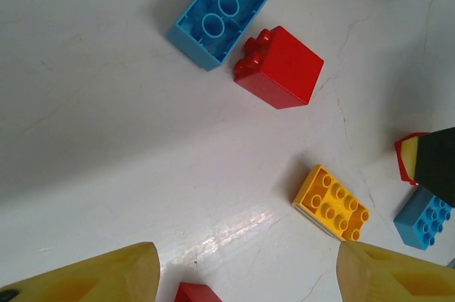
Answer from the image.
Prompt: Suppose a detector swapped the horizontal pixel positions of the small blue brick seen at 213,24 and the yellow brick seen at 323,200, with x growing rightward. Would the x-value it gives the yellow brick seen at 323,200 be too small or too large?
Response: too small

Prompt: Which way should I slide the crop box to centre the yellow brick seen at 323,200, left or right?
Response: right

